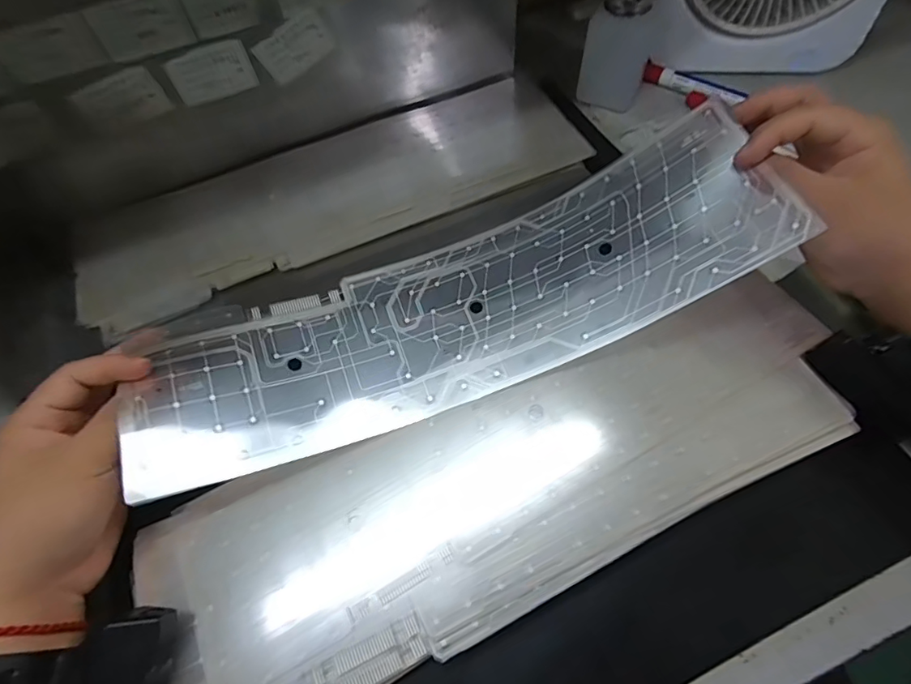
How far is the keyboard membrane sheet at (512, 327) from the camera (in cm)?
31.5
